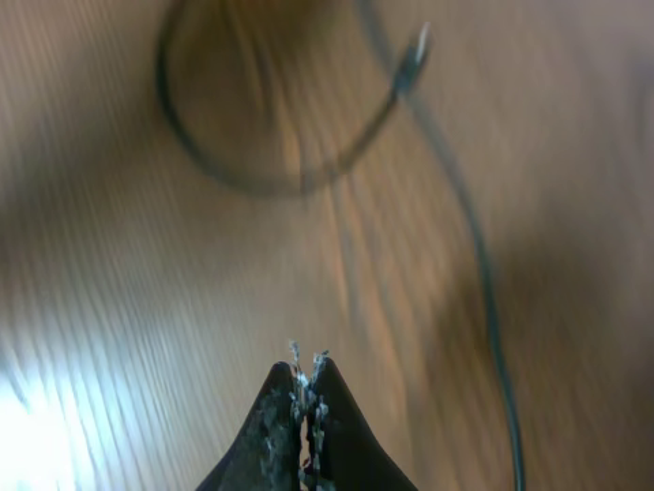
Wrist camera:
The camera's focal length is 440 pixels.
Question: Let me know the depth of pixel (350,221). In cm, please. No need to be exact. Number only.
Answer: 27

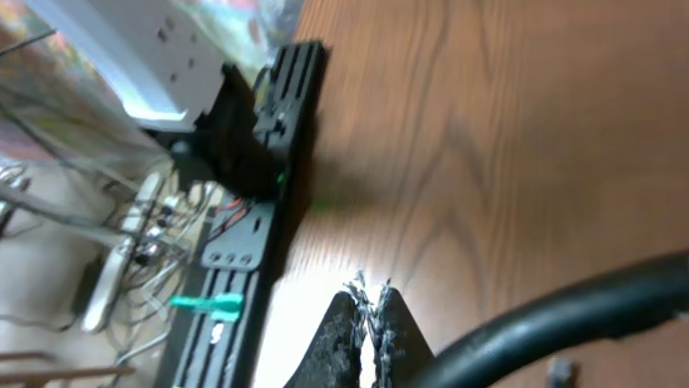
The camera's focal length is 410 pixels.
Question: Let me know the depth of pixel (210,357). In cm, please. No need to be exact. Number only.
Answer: 38

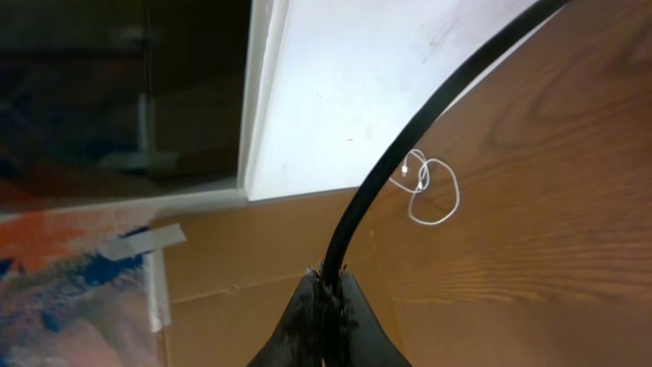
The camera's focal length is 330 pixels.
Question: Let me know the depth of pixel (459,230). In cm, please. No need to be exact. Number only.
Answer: 64

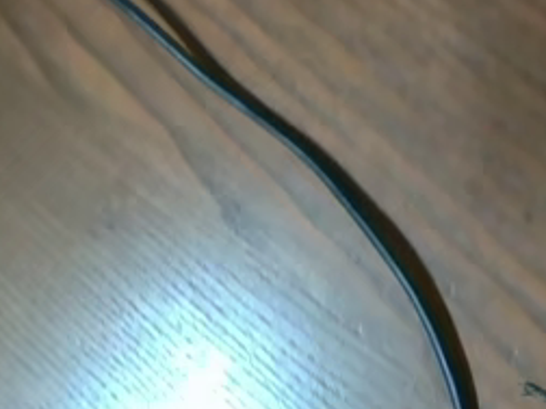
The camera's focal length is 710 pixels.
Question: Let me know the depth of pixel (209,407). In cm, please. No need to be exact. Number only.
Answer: 25

